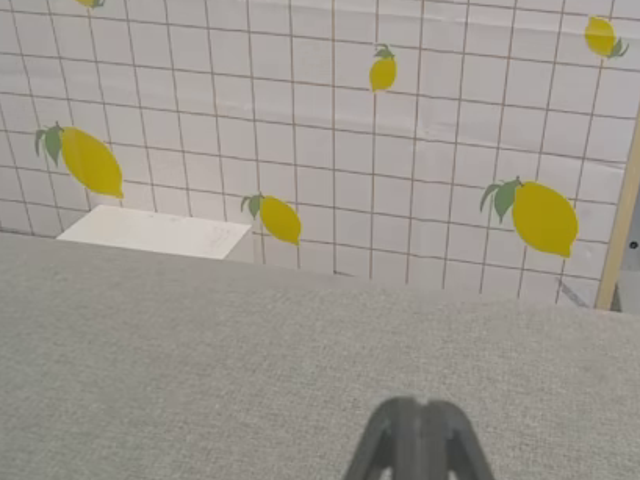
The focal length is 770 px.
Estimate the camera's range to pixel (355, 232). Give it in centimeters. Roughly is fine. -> ~99 cm
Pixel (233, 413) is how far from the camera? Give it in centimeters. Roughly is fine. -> ~34 cm
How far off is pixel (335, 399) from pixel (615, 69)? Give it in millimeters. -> ~618 mm
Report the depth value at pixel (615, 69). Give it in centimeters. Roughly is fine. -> ~82 cm
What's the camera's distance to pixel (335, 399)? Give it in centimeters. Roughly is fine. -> ~35 cm
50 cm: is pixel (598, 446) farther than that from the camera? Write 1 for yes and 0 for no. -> 0
